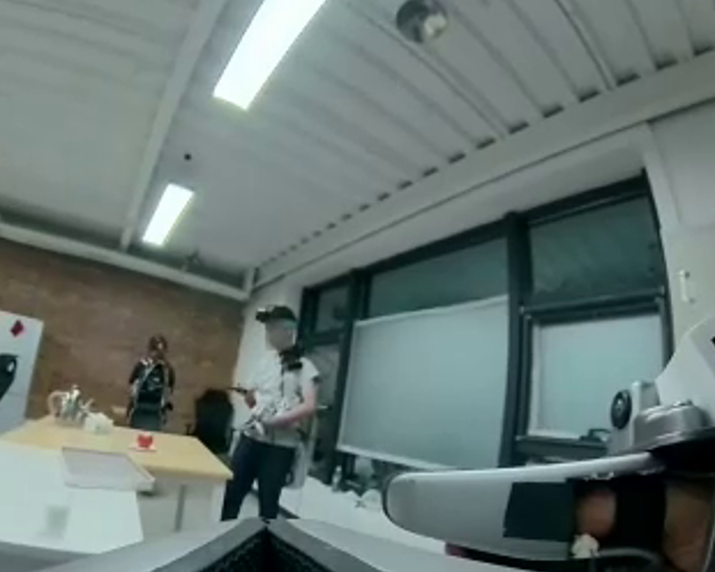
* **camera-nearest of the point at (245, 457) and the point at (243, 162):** The point at (245, 457).
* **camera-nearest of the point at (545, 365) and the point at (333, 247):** The point at (545, 365).
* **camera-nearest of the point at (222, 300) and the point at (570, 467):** The point at (570, 467).
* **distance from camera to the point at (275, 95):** 204cm.
